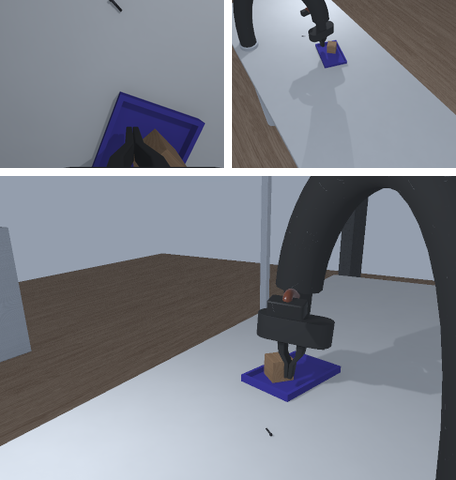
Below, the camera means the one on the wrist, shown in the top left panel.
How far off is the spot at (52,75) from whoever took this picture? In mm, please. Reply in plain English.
The estimated depth of the spot at (52,75) from the camera is 169 millimetres.
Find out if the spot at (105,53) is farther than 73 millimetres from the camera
Yes.
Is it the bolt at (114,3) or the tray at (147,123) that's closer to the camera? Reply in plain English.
Checking the bolt at (114,3) against the tray at (147,123), the one with less depth is the bolt.
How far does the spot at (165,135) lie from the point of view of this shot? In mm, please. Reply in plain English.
In this image, the depth of the spot at (165,135) is roughly 178 millimetres.
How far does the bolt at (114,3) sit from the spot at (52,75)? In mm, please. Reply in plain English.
A straight line from the spot at (52,75) to the bolt at (114,3) would be 109 millimetres long.
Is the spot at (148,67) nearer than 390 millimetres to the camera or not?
Yes.
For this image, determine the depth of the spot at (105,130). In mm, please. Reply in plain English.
The spot at (105,130) has a depth from the camera of 182 millimetres.
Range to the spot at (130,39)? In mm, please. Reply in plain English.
The camera is separated from the spot at (130,39) by 160 millimetres.
